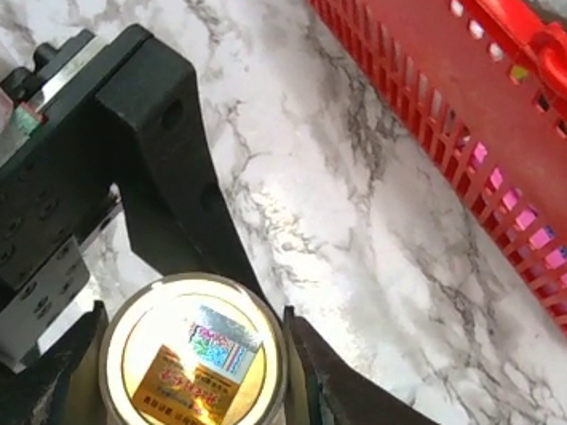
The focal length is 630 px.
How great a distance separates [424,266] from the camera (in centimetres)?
47.6

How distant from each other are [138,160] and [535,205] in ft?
0.944

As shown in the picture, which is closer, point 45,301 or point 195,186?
point 195,186

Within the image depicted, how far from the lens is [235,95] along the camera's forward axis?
53.8 centimetres

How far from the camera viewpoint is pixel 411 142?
51.3 cm

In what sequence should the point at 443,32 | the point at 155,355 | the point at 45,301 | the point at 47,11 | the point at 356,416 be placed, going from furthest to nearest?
the point at 47,11 → the point at 443,32 → the point at 45,301 → the point at 155,355 → the point at 356,416

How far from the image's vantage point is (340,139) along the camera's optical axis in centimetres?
51.7

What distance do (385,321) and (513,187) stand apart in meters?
0.134

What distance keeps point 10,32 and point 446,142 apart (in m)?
0.412

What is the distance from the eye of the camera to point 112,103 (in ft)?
0.425

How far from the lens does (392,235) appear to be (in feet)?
1.593

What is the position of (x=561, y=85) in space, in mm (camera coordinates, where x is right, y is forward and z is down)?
(105, 251, -48)

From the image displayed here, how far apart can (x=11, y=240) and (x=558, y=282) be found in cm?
35.2

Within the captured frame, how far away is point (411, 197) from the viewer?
0.496 metres

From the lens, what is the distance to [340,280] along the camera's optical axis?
47.5 centimetres

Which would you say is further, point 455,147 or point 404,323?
point 404,323

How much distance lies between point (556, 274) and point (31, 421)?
1.229 feet

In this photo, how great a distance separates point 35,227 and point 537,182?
28.5 centimetres

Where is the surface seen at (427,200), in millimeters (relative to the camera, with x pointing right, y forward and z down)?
(109, 495, -8)

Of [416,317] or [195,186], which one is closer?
[195,186]

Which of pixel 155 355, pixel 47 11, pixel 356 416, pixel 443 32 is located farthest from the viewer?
pixel 47 11

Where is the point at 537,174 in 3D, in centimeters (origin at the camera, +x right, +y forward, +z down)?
(13.3, 34.4, -1.9)

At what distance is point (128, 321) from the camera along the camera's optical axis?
12.8 centimetres
